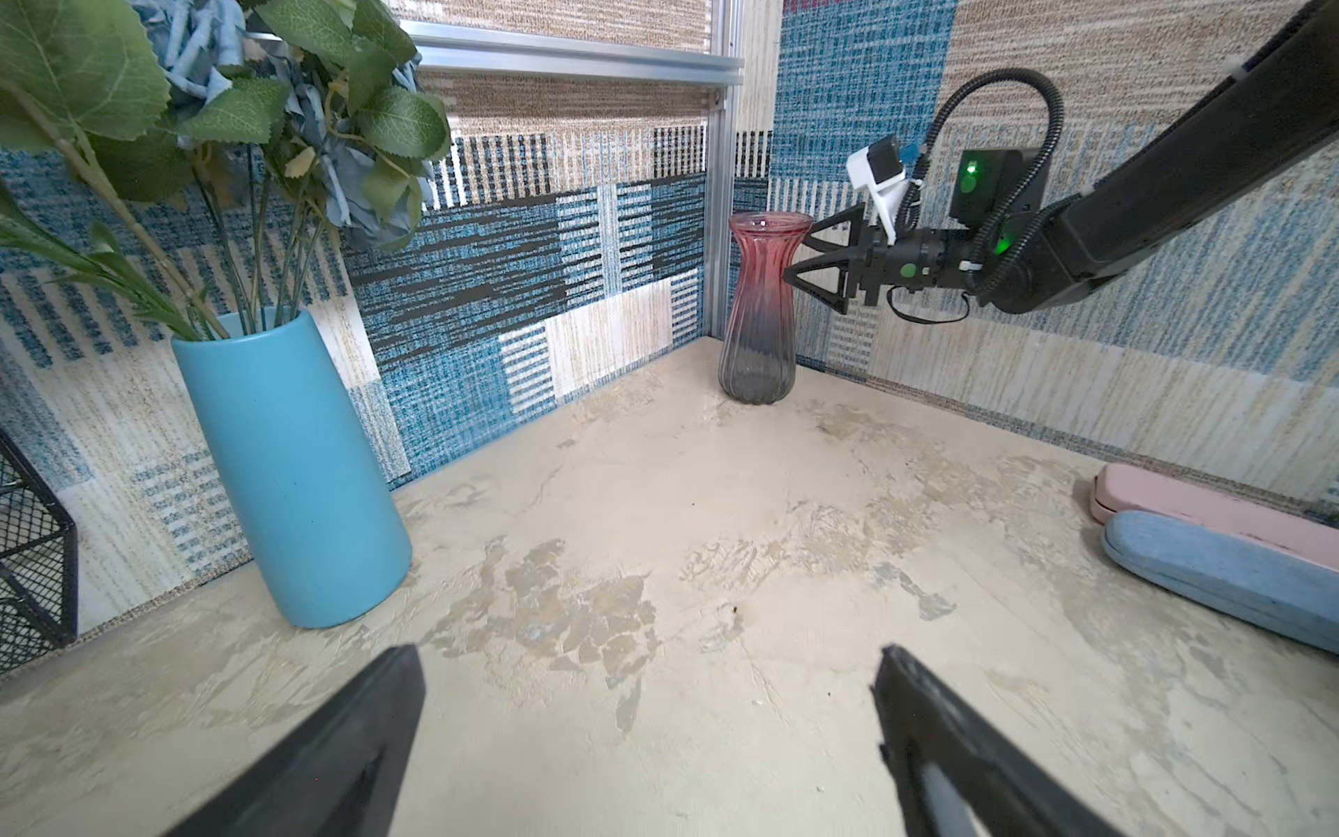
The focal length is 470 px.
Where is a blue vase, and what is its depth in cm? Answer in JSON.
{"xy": [281, 425], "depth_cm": 29.5}
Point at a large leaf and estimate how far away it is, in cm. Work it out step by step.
Position in the image: (402, 126)
Edge pixels: (379, 148), (429, 101)
Apparent size = √((429 - 379)² + (148 - 101)²) = 69 px
Real size ≈ 3.8 cm
Depth = focal length · real size / apparent size = 470 · 3.8 / 69 = 25.9 cm
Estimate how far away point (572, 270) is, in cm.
63.9
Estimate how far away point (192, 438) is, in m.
0.40
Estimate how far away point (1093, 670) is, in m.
0.32
